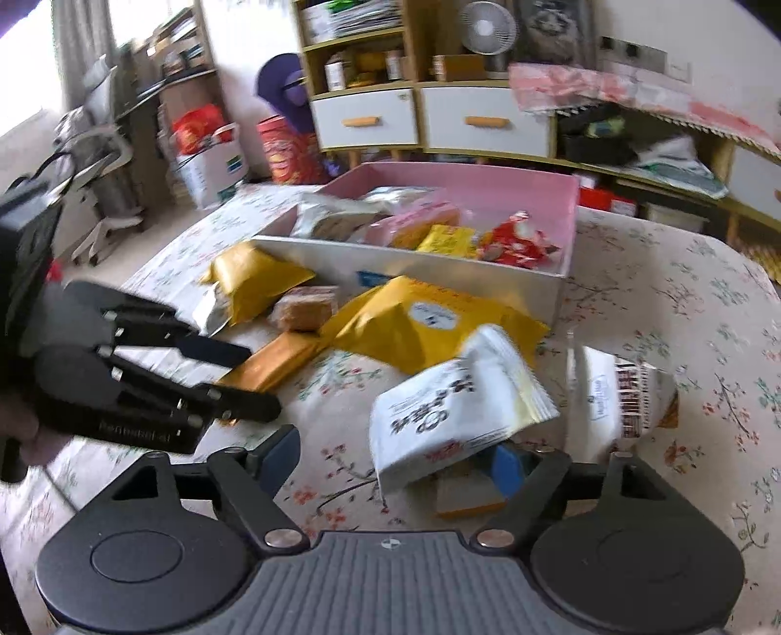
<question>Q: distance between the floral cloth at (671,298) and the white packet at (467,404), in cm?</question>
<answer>22.4 centimetres</answer>
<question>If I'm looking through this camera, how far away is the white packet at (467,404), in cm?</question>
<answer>13.9 centimetres</answer>
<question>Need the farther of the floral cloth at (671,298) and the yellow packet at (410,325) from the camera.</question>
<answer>the floral cloth</answer>
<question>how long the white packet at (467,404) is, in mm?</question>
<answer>75 millimetres</answer>
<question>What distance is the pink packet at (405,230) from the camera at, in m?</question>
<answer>0.285 metres</answer>
